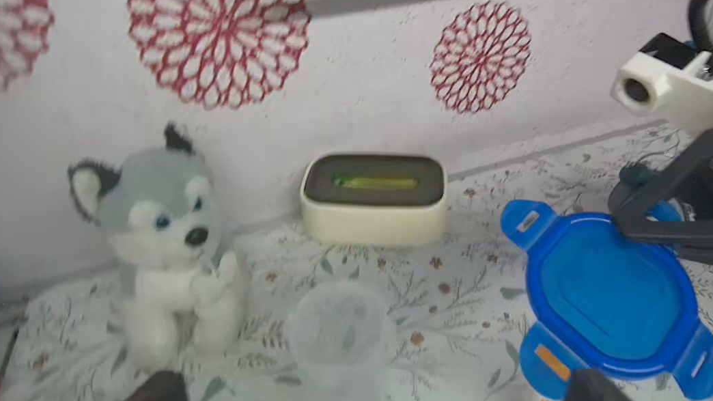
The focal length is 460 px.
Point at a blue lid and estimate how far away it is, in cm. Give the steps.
Pixel: (611, 294)
Edge pixels: (577, 358), (640, 244)
Apparent size = √((640 − 577)² + (358 − 244)²) = 130 px
True size ≈ 6.3 cm
Depth = focal length × true size / apparent size = 460 × 6.3 / 130 = 22.3 cm
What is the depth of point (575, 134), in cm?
79.6
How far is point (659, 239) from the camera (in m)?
0.227
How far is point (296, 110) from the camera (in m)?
0.607
